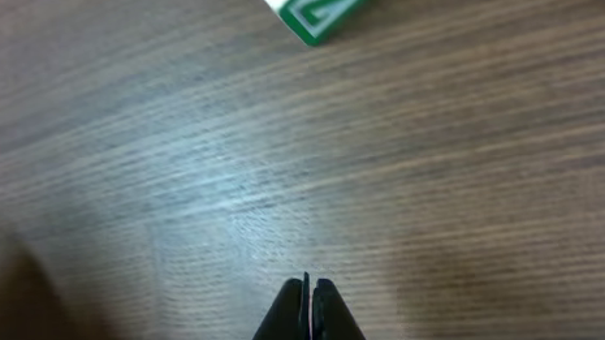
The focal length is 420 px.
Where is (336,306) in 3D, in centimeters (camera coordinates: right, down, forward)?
(0.6, 2.5, 7.9)

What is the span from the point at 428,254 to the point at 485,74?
5.7 cm

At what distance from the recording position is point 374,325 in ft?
0.44

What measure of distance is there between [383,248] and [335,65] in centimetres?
6.2

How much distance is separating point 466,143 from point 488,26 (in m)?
0.04

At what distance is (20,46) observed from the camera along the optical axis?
19.6cm

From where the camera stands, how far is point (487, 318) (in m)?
0.12

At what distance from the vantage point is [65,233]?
7.04 inches

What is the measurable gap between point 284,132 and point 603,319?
4.19 inches

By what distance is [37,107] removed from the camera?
18.9cm

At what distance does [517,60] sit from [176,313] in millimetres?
143

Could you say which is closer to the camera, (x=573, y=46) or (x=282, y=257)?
(x=573, y=46)

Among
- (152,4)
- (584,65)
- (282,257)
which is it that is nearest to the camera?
(584,65)

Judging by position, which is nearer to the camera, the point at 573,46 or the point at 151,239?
the point at 573,46

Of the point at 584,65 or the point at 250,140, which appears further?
the point at 250,140

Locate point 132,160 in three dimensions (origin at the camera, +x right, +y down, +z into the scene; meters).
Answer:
(-0.068, -0.004, 0.169)

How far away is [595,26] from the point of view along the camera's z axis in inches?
4.51

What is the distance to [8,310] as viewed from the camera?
0.616 ft

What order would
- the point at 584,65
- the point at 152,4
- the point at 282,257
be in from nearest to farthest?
the point at 584,65, the point at 282,257, the point at 152,4

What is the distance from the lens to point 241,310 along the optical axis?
14.9cm

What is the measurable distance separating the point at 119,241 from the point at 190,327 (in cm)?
4.5

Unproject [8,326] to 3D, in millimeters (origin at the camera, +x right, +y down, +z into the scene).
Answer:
(-127, 67, 187)

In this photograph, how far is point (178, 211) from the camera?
0.16 meters
